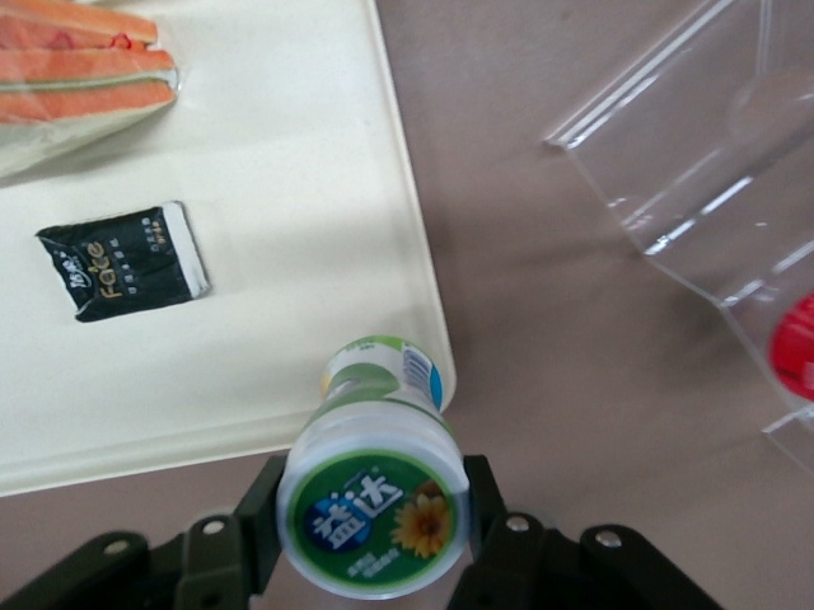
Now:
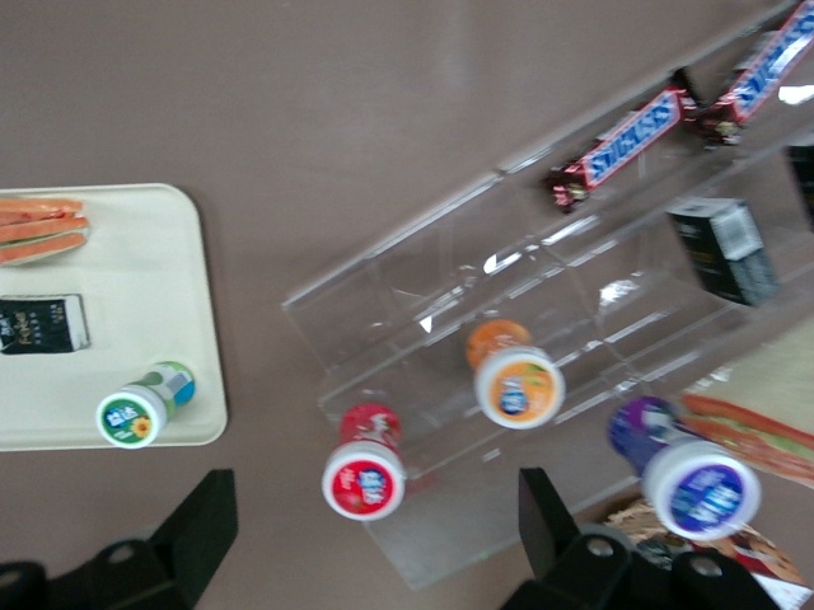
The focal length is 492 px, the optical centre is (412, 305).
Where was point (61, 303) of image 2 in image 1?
[158, 213]
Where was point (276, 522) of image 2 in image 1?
hidden
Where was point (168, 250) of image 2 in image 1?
[320, 88]
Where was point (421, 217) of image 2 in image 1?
out of view
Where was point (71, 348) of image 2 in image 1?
[188, 294]
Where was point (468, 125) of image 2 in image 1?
out of view
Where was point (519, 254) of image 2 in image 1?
out of view
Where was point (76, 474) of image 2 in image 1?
[225, 496]
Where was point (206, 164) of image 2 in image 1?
out of view
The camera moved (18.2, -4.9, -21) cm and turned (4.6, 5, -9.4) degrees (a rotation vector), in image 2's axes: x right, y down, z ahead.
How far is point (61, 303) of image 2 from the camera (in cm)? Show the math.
Same point in image 1: (158, 213)
Lens distortion: small
Without the rotation = (158, 213) rotated by (-4.6, -5, 9.4) degrees = (122, 205)
Parallax in y = 205 - 303 = -98 px
Pixels from centre = 205 - 305 = -100 px
Depth = (focal length · move down - pixels from centre · move ahead) / parallax = (492 · (-4.9) - (-100) · (-21)) / (-98) = (-2410.8 - 2100) / (-98) = -4510.8 / (-98) = 46.0 cm
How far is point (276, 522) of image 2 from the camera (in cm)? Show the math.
Same point in image 1: hidden, so can't triangulate
Depth ≈ 54.5 cm
